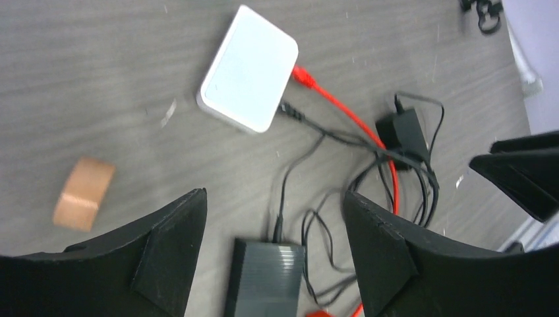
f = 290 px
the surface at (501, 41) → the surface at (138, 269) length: 28.1 inches.
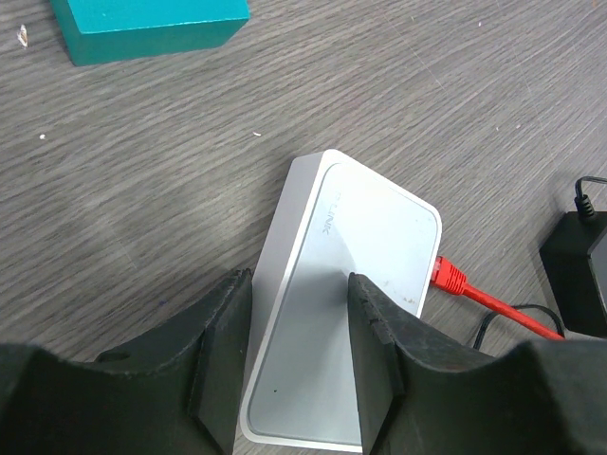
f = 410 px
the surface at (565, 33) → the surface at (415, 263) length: 8.7 inches.
